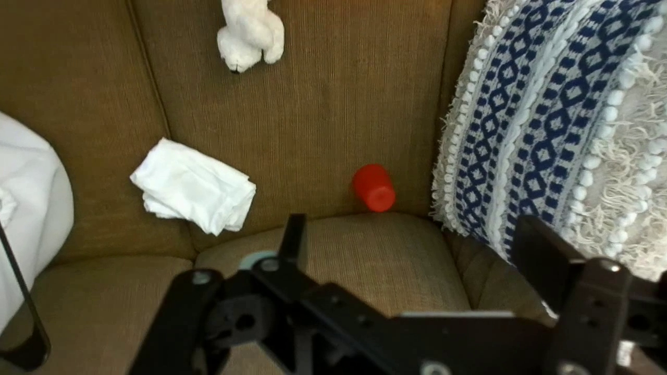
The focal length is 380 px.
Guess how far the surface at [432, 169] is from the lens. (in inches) 31.8 inches.
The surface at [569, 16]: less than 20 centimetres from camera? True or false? False.
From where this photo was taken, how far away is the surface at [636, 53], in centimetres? 41.2 centimetres.
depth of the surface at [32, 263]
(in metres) 0.593 metres.
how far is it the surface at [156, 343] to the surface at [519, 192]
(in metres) 0.569 metres.
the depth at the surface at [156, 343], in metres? 0.084 metres.
